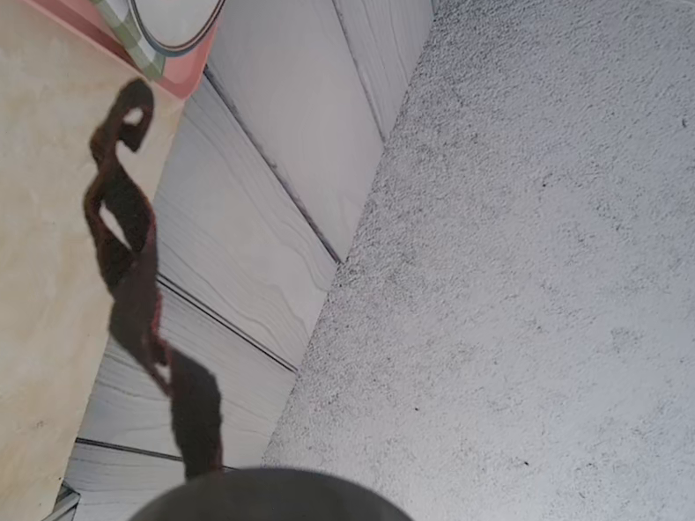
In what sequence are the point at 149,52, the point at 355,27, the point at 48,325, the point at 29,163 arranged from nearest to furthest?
1. the point at 29,163
2. the point at 149,52
3. the point at 48,325
4. the point at 355,27

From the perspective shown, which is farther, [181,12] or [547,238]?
[547,238]

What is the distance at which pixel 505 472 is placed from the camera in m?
0.658

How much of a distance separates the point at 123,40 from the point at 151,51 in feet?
0.106

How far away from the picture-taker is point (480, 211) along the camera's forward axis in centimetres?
65.5

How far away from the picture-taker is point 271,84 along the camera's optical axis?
634 mm

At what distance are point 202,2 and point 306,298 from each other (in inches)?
11.75

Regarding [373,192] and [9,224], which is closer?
[9,224]

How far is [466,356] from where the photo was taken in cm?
66.0

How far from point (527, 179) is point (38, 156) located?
467mm

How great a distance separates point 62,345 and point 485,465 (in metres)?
0.465

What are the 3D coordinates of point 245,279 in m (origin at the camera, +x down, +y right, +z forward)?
(0.022, -0.115, 0.652)

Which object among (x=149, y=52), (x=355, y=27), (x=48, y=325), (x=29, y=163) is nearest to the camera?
(x=29, y=163)

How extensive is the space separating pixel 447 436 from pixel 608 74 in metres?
0.372

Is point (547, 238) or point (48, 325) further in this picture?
point (547, 238)

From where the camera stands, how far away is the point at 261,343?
26.09 inches

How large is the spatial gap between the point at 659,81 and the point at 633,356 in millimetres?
247

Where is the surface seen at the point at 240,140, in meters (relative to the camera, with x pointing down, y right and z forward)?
(-0.118, -0.117, 0.636)

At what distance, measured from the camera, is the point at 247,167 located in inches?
25.18

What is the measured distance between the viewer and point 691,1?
1.995 feet

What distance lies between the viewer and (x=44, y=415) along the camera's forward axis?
565 millimetres

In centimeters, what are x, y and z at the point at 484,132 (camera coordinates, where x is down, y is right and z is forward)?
(-11.8, 13.2, 65.1)

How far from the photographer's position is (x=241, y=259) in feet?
2.131
